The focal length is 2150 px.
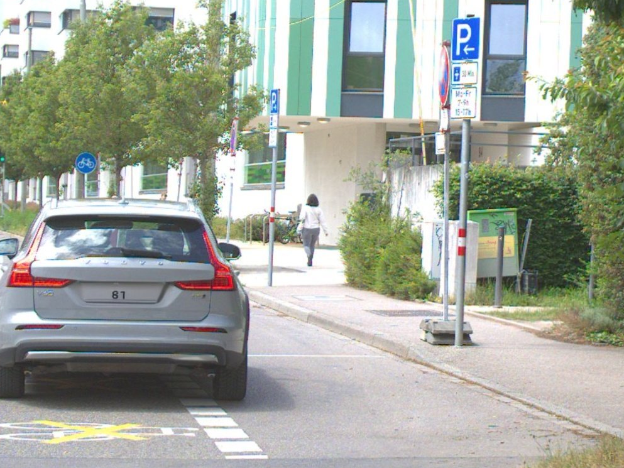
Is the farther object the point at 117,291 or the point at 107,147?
the point at 107,147

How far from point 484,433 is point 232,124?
99.6 feet

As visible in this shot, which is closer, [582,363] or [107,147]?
[582,363]

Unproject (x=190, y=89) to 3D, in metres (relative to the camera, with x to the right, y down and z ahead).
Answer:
(-2.47, -2.93, 43.89)

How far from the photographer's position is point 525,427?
14.6 meters

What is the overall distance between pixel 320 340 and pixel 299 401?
749 cm

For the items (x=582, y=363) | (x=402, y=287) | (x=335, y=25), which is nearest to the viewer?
(x=582, y=363)

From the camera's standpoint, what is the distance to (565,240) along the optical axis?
31615 mm

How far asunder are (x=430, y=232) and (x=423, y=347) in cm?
1151

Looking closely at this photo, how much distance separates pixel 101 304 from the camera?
14.3 metres

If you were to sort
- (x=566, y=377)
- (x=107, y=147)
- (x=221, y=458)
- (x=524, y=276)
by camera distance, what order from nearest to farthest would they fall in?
(x=221, y=458)
(x=566, y=377)
(x=524, y=276)
(x=107, y=147)

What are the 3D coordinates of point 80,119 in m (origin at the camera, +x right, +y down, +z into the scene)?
(-7.63, -3.76, 70.93)

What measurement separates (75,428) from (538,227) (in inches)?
717

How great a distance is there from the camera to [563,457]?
42.4ft

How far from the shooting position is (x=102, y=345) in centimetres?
1441

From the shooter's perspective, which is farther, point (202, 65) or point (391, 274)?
point (202, 65)

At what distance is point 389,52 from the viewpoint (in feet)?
191

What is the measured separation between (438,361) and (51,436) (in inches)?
291

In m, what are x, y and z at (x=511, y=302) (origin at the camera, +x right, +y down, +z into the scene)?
(2.79, 0.95, 30.02)

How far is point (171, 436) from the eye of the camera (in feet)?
44.8

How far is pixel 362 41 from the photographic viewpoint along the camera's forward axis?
2287 inches

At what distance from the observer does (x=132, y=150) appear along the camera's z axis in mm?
61284

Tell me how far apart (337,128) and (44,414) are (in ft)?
174
